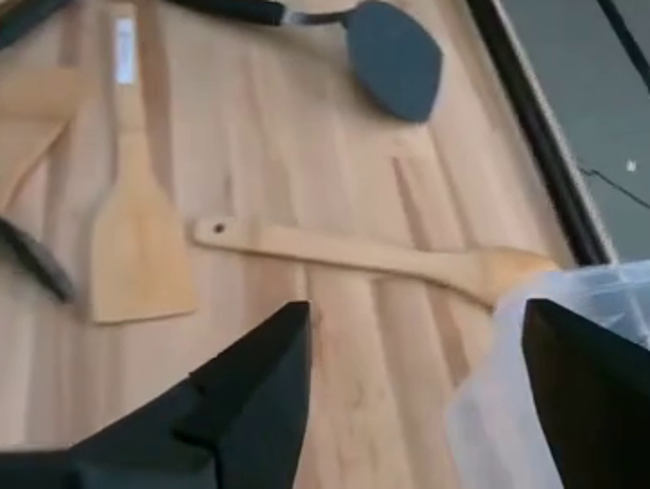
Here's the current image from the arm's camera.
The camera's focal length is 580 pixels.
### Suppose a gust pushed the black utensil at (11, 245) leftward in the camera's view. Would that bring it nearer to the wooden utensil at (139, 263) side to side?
no

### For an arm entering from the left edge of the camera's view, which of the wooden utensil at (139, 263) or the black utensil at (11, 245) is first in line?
the black utensil

